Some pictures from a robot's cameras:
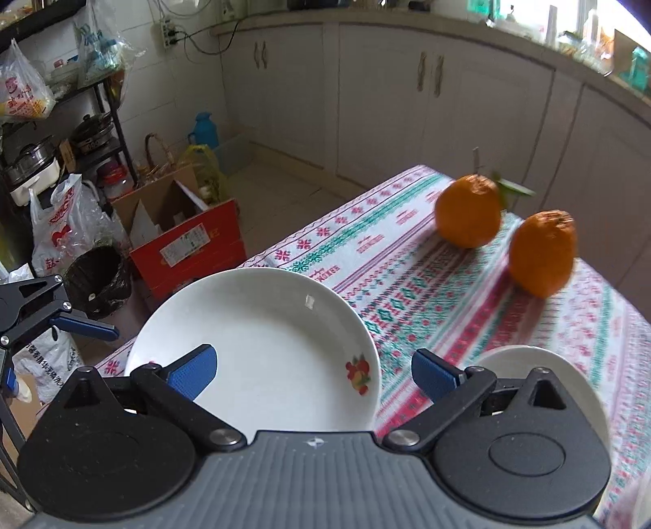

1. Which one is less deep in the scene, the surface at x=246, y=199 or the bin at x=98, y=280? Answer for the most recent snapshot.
The bin at x=98, y=280
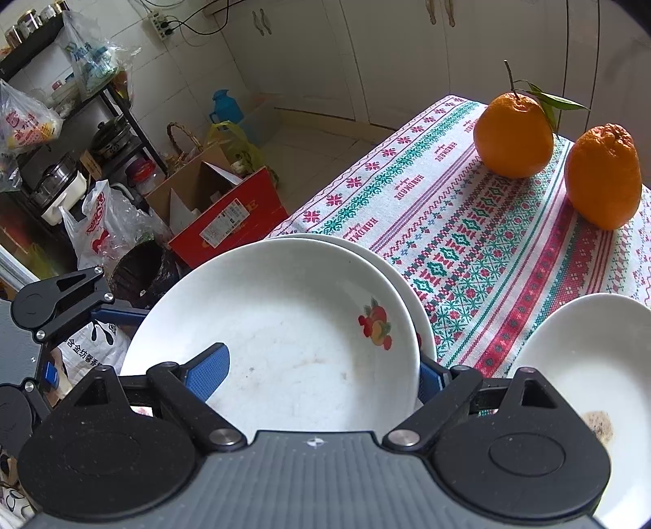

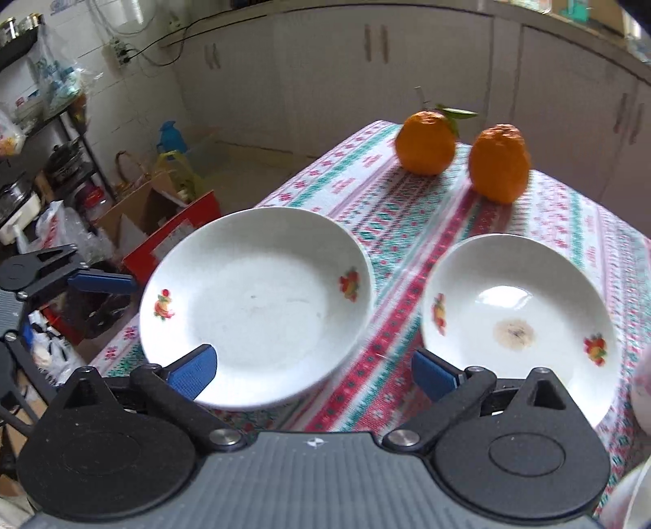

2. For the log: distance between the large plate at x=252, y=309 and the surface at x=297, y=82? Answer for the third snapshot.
113.5 cm
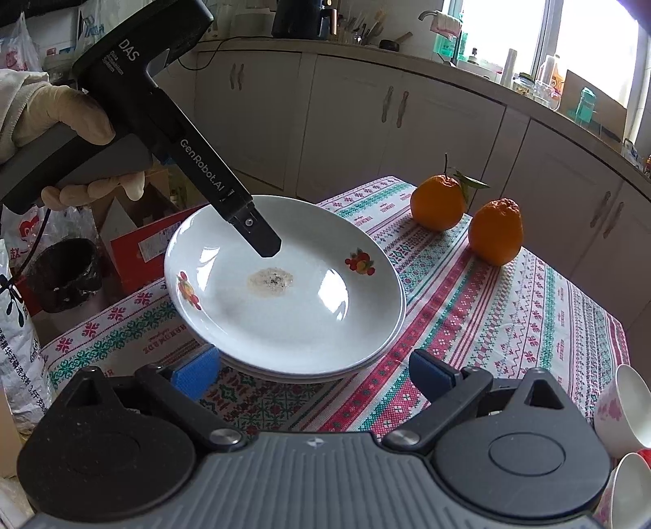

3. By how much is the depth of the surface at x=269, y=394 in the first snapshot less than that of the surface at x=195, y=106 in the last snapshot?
129.8 cm
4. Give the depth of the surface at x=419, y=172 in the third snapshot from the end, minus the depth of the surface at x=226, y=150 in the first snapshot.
-120.3 cm
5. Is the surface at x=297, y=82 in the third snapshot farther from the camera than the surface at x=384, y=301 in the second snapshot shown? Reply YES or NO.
YES
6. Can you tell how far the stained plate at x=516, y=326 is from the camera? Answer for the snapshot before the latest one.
20.9 cm
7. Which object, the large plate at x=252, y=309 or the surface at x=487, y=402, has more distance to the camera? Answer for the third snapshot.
The large plate at x=252, y=309
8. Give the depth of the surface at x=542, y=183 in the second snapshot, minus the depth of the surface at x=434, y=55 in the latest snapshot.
-86.3 cm
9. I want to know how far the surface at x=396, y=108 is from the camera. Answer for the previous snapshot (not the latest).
90.3 cm
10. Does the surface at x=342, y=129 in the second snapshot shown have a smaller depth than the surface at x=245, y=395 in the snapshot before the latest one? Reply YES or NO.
NO
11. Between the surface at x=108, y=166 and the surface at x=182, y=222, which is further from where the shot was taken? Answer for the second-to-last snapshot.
The surface at x=108, y=166
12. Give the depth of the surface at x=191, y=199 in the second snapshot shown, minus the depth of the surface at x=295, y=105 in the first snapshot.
-27.5 cm
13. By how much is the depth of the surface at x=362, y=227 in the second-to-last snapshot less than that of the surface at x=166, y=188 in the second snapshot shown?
55.5 cm
